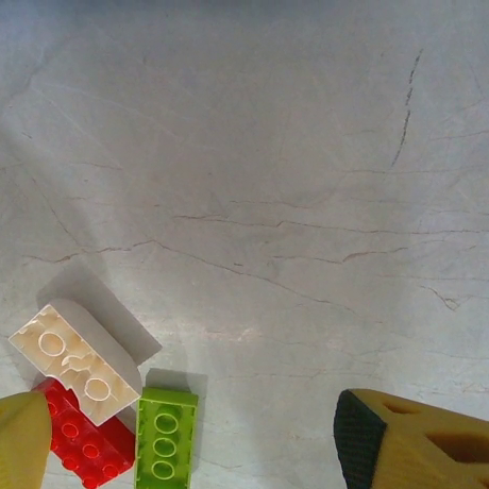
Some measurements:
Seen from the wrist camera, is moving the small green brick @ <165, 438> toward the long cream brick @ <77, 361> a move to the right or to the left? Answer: Left
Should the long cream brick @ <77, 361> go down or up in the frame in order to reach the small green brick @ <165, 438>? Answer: Down
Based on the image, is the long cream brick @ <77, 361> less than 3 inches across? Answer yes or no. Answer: Yes
